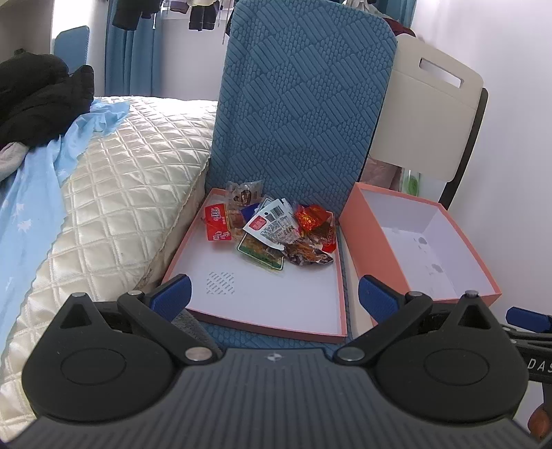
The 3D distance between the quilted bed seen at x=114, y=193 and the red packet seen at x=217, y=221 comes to 23.6 cm.
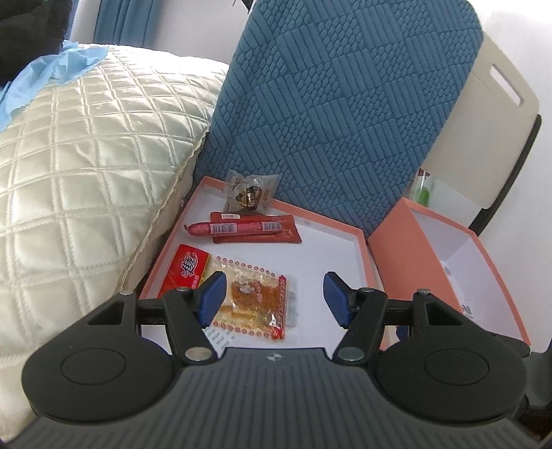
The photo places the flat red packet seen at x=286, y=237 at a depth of 43.4 cm.
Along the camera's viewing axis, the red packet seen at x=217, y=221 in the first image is 55.9 cm out.
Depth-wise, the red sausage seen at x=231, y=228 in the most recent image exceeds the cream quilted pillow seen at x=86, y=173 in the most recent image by 18.9 cm.
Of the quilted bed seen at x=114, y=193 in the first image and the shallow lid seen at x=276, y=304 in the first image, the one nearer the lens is the quilted bed.
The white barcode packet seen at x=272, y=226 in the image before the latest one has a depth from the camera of 55.1 cm.
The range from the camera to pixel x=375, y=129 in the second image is 37.7 cm.
